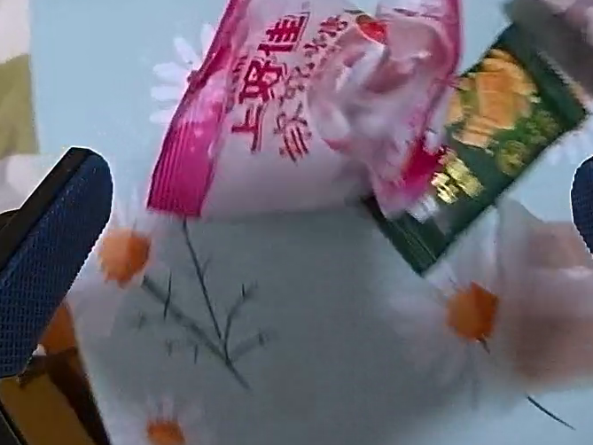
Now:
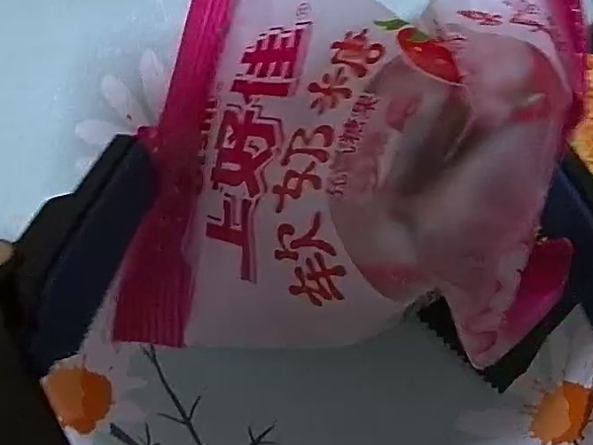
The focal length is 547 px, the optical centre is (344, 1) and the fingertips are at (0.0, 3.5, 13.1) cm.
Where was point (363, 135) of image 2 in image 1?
[330, 68]
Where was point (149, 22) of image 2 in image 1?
[207, 6]
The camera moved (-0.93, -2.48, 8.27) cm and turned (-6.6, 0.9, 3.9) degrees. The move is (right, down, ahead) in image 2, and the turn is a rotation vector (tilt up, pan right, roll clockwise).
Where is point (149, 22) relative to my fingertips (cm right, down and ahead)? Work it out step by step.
Same point in image 1: (207, 6)
Lens distortion: small
Corrected for the turn = (207, 6) rotated by (6.6, -0.9, -3.9) degrees = (196, -48)
Disparity in y = -48 - 22 = -70 px
Pixels from centre = -48 - 1 = -49 px
Depth = (focal length × move down - pixels from centre × move ahead) / disparity = (547 × (-2.48) - (-49) × 8.27) / (-70) = (-1356.56 - (-405.23)) / (-70) = -951.33 / (-70) = 13.6 cm
Right of the camera ≈ -5.1 cm
Down from the camera ≈ 0.6 cm
Offset = (right, down, depth) - fingertips = (-5.1, 0.6, 13.6) - (0.0, 3.5, 13.1) = (-5.1, -2.9, 0.5) cm
Between the fingers? no
